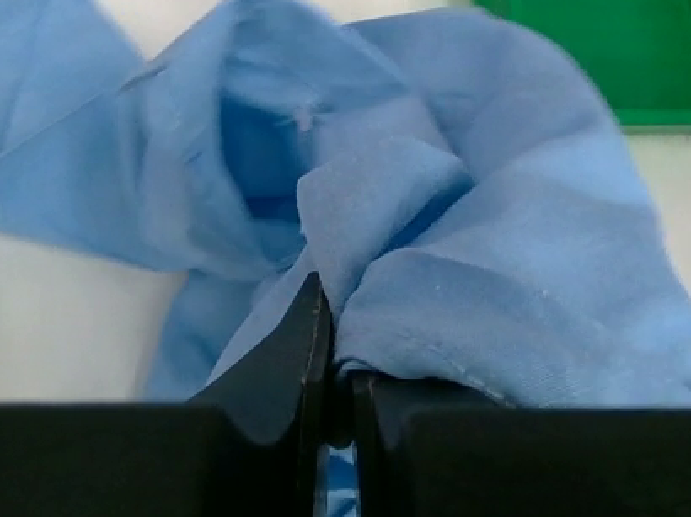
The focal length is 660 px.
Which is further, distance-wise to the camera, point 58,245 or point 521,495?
point 58,245

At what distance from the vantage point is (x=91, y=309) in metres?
0.374

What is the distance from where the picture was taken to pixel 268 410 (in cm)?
7.7

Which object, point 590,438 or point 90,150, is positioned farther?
point 90,150

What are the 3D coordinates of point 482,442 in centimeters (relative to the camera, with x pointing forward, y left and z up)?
(3.4, -0.7, -0.9)

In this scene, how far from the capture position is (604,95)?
519 mm

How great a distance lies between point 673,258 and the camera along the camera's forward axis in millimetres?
509

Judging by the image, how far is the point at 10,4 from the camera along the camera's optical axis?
38.3 centimetres

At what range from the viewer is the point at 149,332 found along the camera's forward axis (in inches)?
15.01

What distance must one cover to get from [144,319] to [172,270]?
3.2cm

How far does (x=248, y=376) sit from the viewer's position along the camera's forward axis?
90mm

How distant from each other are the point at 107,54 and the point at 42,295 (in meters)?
0.151

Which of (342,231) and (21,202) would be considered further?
(21,202)

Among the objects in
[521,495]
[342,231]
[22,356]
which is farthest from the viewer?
[22,356]

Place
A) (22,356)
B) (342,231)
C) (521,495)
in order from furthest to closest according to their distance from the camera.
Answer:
(22,356), (342,231), (521,495)

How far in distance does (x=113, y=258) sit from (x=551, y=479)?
14.90 inches

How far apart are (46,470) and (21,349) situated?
14.42 inches

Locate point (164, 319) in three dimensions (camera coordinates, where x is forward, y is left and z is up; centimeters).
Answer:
(38.2, 10.4, -3.4)

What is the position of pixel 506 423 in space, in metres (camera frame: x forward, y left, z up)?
(0.034, -0.008, -0.008)

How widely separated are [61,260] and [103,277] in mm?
25

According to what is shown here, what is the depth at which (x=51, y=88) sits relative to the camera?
0.381 metres

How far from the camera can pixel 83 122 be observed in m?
0.380

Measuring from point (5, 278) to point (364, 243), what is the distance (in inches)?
11.88
